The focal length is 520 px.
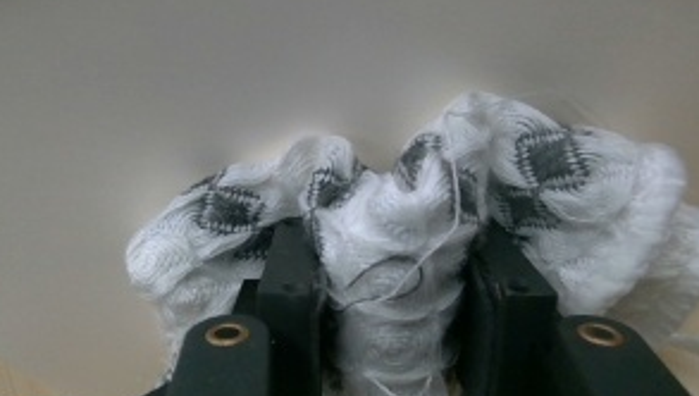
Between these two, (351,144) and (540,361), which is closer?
(540,361)

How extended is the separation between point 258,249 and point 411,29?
0.04 m

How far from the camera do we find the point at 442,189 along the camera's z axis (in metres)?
0.08

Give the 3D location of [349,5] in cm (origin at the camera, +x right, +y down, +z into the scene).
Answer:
(0.0, -2.8, 7.7)

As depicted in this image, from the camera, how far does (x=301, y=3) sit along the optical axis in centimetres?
7.6

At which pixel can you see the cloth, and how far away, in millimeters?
(404, 227), 75 millimeters

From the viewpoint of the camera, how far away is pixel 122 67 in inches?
3.15

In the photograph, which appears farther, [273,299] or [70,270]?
[70,270]

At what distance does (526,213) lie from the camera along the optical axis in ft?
0.29

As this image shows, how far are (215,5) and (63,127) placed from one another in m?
0.03

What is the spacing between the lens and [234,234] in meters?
0.09

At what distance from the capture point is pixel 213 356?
0.06 metres

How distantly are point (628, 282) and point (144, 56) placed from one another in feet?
0.28

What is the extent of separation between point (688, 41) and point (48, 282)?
0.14 metres

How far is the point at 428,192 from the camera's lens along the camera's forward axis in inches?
2.97

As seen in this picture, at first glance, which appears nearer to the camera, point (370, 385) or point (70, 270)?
point (370, 385)

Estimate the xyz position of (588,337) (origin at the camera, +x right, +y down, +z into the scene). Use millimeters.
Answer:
(31, 18, 67)

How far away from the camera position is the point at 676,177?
82mm
